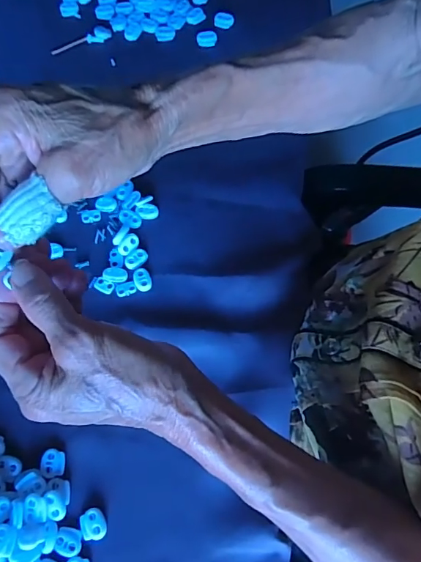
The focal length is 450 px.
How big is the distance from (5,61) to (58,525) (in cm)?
50.6

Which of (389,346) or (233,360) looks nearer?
(389,346)

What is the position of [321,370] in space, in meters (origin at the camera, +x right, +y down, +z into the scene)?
(0.081, 0.067, 0.331)

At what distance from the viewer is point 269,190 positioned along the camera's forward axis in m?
0.45

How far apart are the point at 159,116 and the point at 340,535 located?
0.770ft

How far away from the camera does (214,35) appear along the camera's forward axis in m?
0.54

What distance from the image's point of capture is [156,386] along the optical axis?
21.1 cm

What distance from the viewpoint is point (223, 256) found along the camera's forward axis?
1.381ft

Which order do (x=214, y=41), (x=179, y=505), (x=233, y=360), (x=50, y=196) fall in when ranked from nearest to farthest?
(x=50, y=196), (x=179, y=505), (x=233, y=360), (x=214, y=41)

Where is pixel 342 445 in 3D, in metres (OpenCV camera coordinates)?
(0.093, 0.118, 0.316)

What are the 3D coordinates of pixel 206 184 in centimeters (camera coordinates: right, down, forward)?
(-0.5, -9.3, 45.0)

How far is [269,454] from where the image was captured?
236 mm

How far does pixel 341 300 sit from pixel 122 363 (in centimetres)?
19.9

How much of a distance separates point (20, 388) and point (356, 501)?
19.1cm

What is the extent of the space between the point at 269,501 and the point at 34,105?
222 millimetres

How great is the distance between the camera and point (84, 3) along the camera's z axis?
1.840ft

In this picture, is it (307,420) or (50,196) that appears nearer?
(50,196)

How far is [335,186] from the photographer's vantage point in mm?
481

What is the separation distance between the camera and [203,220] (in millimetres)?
438

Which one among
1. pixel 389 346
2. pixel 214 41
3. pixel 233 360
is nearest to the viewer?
pixel 389 346

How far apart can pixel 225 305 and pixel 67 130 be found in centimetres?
22.4

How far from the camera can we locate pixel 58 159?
0.20 metres

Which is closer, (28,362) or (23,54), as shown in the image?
(28,362)
